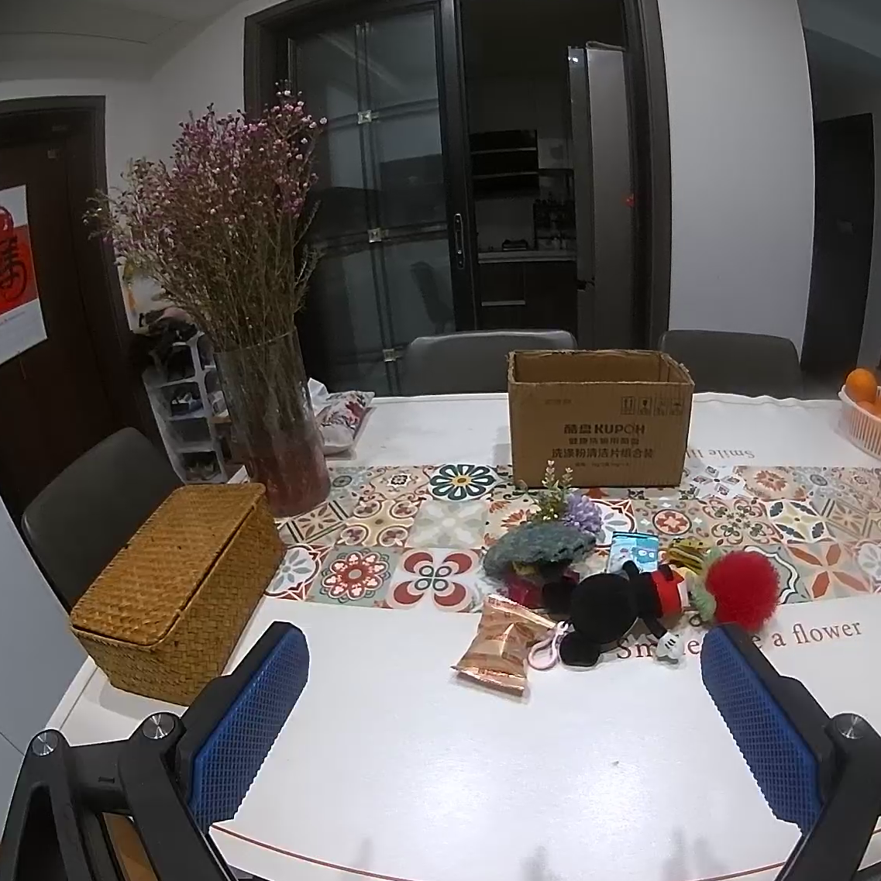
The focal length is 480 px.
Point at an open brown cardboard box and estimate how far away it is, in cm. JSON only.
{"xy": [600, 430], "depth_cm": 58.8}
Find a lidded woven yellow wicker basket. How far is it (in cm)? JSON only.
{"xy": [177, 585], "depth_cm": 36.7}
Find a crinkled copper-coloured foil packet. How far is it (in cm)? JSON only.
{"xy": [503, 647], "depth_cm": 38.3}
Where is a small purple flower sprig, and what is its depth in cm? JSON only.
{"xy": [576, 511], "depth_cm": 51.1}
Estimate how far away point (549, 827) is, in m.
0.276
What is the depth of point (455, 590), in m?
0.491
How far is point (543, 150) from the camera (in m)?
2.942
